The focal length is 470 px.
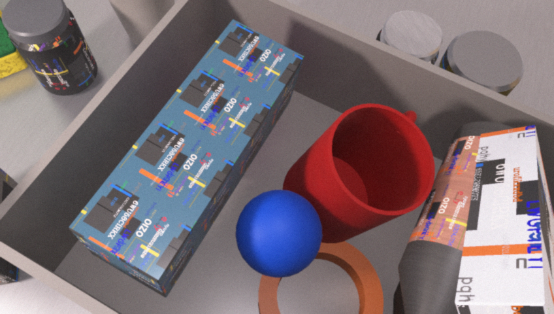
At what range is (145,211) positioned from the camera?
310mm

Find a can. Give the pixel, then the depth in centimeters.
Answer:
(485, 60), 51.3 centimeters

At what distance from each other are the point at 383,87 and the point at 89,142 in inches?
10.50

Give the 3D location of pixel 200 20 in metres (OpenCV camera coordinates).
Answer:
(-0.075, -0.134, 0.460)

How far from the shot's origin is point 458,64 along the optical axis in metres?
0.509

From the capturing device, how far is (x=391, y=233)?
0.454 meters

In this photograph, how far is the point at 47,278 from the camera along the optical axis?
0.308m

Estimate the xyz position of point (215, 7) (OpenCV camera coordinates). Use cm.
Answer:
(-6.1, -15.0, 47.1)

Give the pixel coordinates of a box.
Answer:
(190, 159)

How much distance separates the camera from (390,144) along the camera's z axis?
39.0cm

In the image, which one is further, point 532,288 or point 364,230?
point 364,230

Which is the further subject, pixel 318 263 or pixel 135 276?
pixel 318 263

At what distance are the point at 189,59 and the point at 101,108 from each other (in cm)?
12.9

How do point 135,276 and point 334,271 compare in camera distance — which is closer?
point 135,276

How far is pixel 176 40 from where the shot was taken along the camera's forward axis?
17.07 inches

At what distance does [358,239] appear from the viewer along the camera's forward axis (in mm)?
450

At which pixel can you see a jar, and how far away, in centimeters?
(51,44), 43.9 centimeters

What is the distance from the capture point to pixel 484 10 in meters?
0.593

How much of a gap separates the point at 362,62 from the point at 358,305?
0.725 feet

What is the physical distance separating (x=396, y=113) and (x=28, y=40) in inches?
13.14

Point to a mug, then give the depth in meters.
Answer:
(368,169), 0.432 meters
